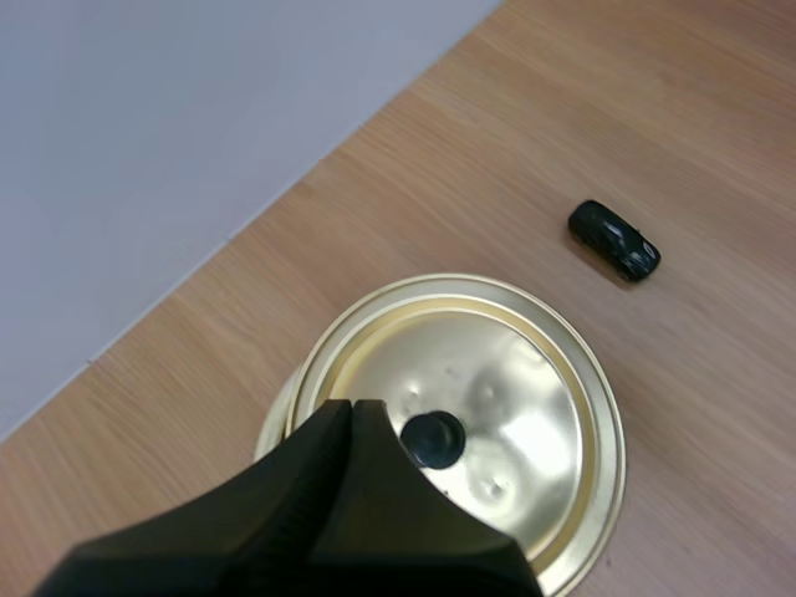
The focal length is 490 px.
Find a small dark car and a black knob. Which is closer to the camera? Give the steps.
Small dark car: pixel (595, 224), depth ≈ 33.6 cm
Black knob: pixel (427, 438), depth ≈ 22.8 cm
Comparison: 22.8 < 33.6
Closer: black knob
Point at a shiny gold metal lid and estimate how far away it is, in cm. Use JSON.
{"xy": [465, 347], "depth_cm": 25.8}
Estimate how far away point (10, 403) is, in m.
0.341
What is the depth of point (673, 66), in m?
0.400
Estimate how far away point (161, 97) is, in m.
0.279
